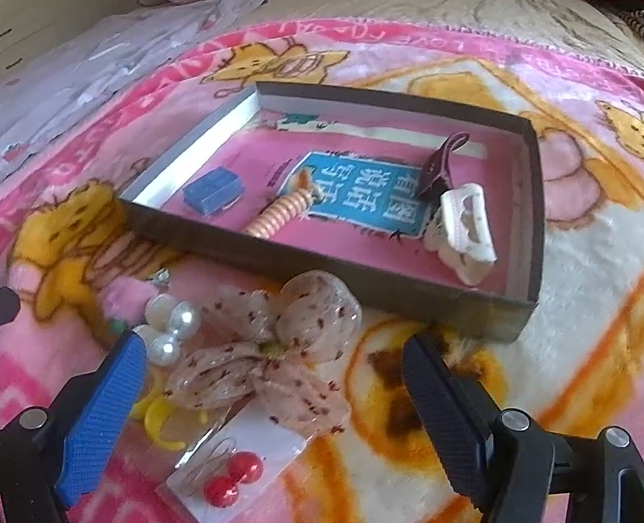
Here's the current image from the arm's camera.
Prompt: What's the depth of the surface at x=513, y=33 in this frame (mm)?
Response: Roughly 677 mm.

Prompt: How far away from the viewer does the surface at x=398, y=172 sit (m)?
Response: Roughly 0.331 m.

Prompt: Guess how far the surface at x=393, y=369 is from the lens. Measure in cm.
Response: Roughly 21.4 cm.

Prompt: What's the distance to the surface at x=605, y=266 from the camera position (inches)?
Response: Roughly 9.6 in.

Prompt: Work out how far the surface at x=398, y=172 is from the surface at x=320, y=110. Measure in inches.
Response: Roughly 5.3 in.

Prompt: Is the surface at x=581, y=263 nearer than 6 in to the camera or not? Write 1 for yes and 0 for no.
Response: 0

